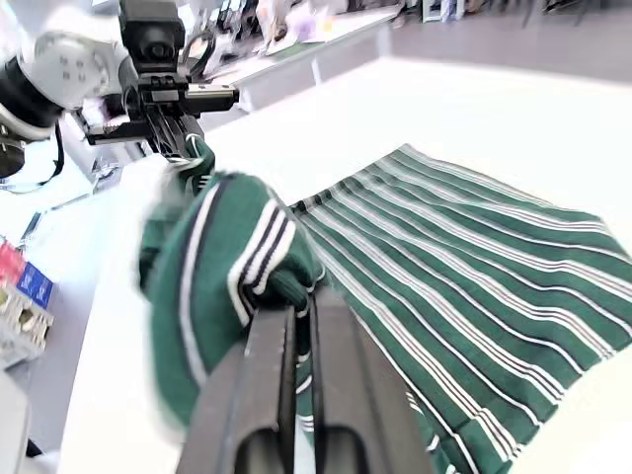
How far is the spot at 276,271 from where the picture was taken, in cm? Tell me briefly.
The camera is separated from the spot at 276,271 by 8.7 cm.

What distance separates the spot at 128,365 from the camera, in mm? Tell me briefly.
Relative to the camera, the spot at 128,365 sits at a depth of 288 mm.

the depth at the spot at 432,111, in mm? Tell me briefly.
In this image, the depth of the spot at 432,111 is roughly 506 mm.

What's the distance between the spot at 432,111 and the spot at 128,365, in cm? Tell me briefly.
The 3D distance between the spot at 432,111 and the spot at 128,365 comes to 55.8 cm.

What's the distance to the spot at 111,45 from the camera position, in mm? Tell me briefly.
From where the picture was taken, the spot at 111,45 is about 270 mm away.

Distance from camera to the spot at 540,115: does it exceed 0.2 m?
yes

